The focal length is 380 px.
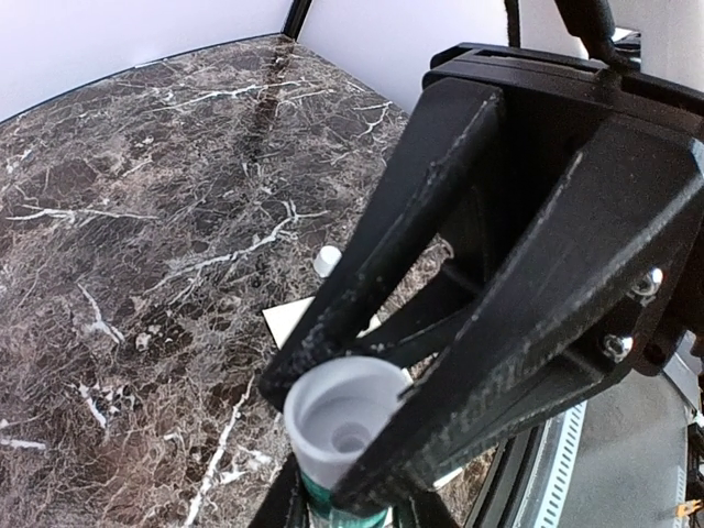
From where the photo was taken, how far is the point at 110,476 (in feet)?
0.691

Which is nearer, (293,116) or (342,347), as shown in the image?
(342,347)

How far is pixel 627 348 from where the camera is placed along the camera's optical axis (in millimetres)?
63

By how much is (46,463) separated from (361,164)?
504 millimetres

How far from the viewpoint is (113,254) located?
1.014ft

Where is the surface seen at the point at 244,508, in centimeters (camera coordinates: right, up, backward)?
(-7.4, -18.3, -23.7)

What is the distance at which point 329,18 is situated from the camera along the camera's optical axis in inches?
28.46

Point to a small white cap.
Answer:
[328,260]

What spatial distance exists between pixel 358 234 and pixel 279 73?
630 mm

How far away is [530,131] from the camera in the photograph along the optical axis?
0.239 feet

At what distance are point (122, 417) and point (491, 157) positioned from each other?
0.294 metres

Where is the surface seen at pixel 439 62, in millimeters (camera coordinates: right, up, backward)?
(29, 61, -99)

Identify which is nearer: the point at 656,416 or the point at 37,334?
the point at 37,334

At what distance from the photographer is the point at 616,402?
454 millimetres

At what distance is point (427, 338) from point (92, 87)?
0.568 meters

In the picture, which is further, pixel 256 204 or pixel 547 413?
pixel 256 204

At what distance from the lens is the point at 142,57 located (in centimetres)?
50.5

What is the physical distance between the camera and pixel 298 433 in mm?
61
